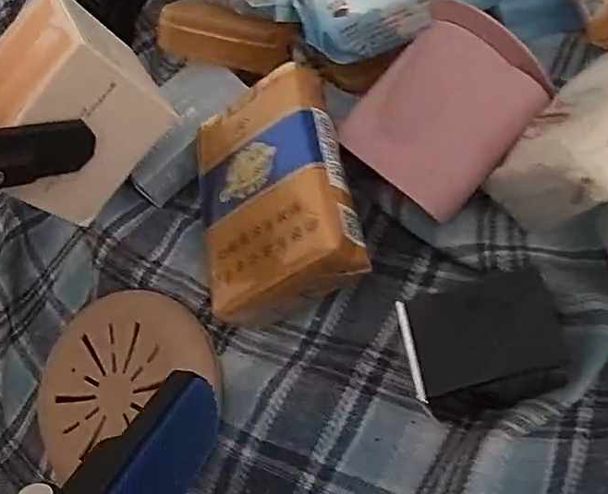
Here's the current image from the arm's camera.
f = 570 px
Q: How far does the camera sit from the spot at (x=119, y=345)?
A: Seen from the camera, the spot at (x=119, y=345) lies at a depth of 20.2 cm.
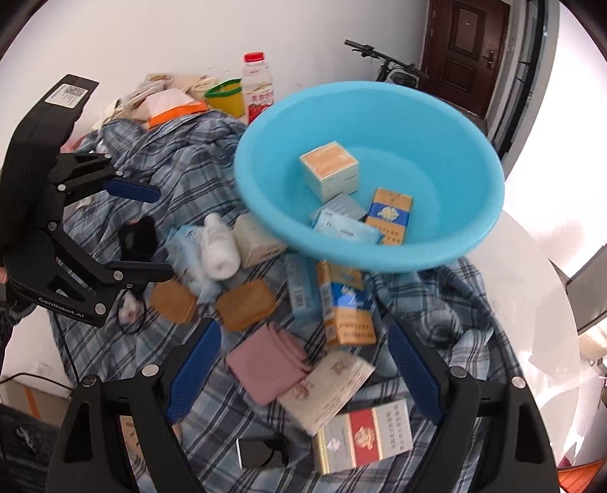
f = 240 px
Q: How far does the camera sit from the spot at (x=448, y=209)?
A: Seen from the camera, the spot at (x=448, y=209) lies at a depth of 27.3 cm.
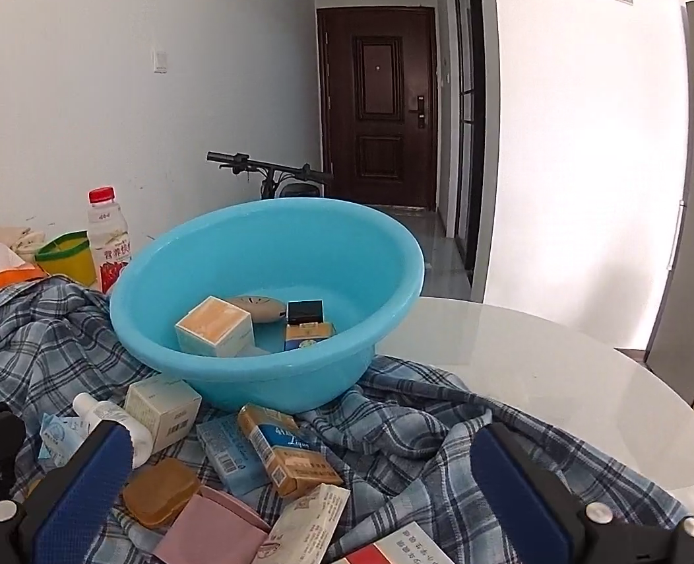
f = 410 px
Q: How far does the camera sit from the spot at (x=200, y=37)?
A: Seen from the camera, the spot at (x=200, y=37) lies at a depth of 152.6 cm.
